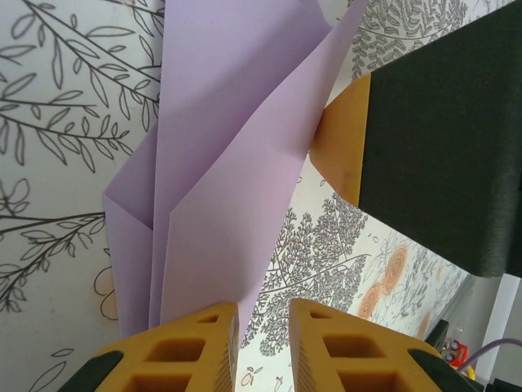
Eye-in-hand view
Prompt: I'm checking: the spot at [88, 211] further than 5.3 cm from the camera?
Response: yes

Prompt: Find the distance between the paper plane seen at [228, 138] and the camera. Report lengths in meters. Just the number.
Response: 0.093

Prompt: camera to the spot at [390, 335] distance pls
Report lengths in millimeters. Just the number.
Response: 69

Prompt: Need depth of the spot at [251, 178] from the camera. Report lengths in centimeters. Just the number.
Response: 9.4

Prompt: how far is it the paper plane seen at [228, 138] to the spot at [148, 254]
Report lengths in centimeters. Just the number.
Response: 3.9

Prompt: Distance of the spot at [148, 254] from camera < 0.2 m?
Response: yes

